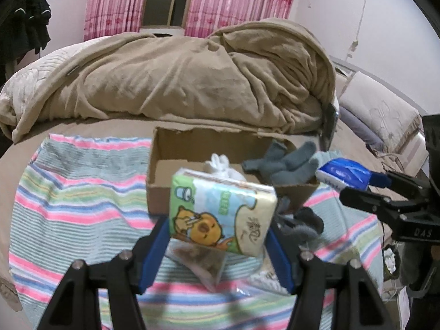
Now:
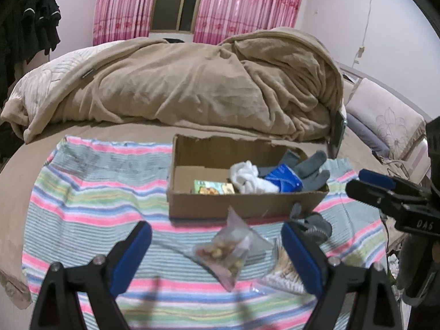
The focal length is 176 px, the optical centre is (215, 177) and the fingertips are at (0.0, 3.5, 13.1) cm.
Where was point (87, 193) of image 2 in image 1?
[69, 191]
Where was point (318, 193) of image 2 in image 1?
[307, 186]
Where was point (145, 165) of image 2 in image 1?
[127, 160]
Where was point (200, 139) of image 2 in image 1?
[181, 131]
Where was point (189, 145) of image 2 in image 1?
[170, 138]
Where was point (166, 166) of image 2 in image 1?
[147, 161]
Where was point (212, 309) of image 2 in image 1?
[193, 311]
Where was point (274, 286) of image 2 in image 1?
[260, 287]
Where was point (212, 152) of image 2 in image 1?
[195, 145]
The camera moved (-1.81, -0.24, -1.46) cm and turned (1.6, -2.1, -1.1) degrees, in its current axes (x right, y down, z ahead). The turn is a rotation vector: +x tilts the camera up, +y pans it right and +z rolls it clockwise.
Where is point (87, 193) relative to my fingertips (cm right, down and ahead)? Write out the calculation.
Match in image 1: (69, 191)
Lens distortion: too large to triangulate
Depth by eye ≈ 24.6 cm
Right of the camera ≈ -22.2 cm
Down from the camera ≈ 2.9 cm
From the fingertips = (right, down, depth) − fingertips = (-22.2, 2.9, 24.6) − (0.0, 3.5, 13.1) = (-22.2, -0.6, 11.5) cm
Between the fingers? no
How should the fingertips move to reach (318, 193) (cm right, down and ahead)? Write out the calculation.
Match in image 1: (307, 186)
Lens distortion: too large to triangulate
Depth by eye ≈ 24.1 cm
Right of the camera ≈ 16.2 cm
Down from the camera ≈ 2.6 cm
From the fingertips = (right, down, depth) − fingertips = (16.2, 2.6, 24.1) − (0.0, 3.5, 13.1) = (16.2, -0.9, 11.0) cm
Between the fingers? no
